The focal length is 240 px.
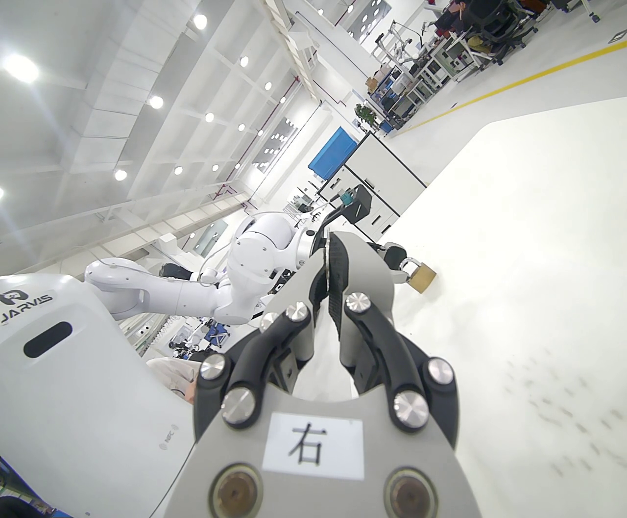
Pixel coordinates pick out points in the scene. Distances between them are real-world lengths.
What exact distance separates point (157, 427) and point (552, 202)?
644 mm

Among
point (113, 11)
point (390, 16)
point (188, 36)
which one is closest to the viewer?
point (113, 11)

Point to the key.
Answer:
(328, 255)

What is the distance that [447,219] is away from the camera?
0.464 meters

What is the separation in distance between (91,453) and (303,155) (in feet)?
20.646

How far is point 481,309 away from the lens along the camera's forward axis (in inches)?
10.70

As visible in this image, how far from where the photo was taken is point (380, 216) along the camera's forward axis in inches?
93.59

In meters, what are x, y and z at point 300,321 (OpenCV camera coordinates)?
(-0.006, 0.027, 0.085)

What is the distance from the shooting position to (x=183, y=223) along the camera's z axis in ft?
17.895

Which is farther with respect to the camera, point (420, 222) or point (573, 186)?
point (420, 222)

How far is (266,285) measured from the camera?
424mm

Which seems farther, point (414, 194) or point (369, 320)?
point (414, 194)

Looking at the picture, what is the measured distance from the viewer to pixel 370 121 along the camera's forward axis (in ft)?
19.385

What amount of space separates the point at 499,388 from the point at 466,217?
0.299 meters

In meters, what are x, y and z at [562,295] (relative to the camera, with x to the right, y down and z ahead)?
(0.232, 0.046, 0.205)

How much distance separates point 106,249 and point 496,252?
5.641 m

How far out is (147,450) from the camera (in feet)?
1.015

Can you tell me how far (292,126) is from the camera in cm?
610.5
